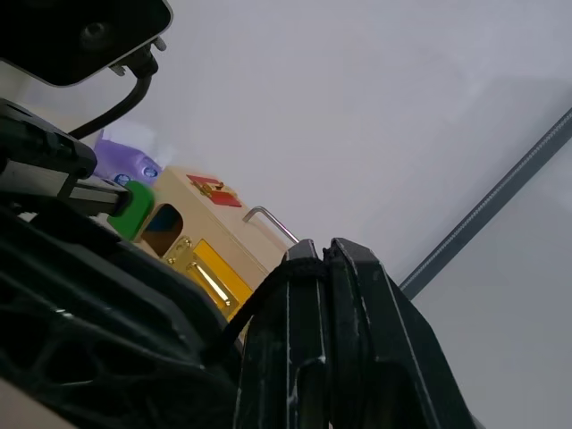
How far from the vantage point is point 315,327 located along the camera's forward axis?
2.48 inches

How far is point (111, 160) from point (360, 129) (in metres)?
0.44

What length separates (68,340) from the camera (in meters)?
0.06

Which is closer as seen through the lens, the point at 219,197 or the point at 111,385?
the point at 111,385

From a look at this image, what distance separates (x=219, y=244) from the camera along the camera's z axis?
0.35 metres

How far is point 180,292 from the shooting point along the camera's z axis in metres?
0.09

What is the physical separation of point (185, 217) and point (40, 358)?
0.31m

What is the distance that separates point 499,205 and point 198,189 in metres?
0.55

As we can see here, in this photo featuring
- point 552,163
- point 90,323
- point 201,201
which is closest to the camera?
point 90,323

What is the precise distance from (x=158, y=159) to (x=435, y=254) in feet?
1.67

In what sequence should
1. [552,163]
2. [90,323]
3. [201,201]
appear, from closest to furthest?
1. [90,323]
2. [201,201]
3. [552,163]

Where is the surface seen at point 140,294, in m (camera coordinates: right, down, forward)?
(-0.029, 0.017, 0.073)

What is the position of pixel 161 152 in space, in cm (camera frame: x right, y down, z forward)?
(-17.9, -9.3, 51.8)

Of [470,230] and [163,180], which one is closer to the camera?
[163,180]

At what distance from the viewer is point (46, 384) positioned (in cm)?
6.4

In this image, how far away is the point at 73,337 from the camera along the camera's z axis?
6.3 cm

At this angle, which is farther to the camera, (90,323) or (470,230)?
(470,230)

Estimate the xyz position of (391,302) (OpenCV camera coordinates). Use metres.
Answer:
(0.021, 0.017, 0.066)

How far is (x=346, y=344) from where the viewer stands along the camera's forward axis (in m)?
0.06

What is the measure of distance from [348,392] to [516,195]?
2.255 ft

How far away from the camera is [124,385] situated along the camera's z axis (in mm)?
66

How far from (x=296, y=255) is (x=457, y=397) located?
0.130ft

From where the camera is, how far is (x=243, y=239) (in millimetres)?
354
